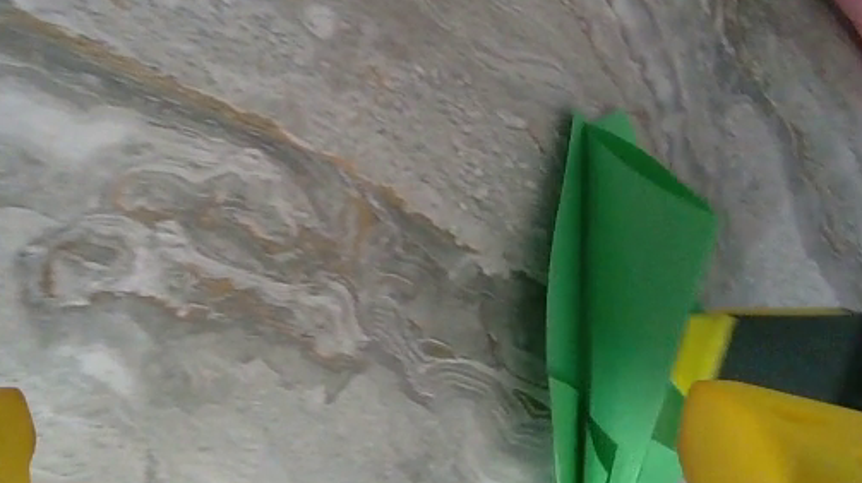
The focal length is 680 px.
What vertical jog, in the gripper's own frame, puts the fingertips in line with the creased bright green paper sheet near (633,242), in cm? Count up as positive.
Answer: -4.7
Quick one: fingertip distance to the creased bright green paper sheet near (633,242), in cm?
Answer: 16.4
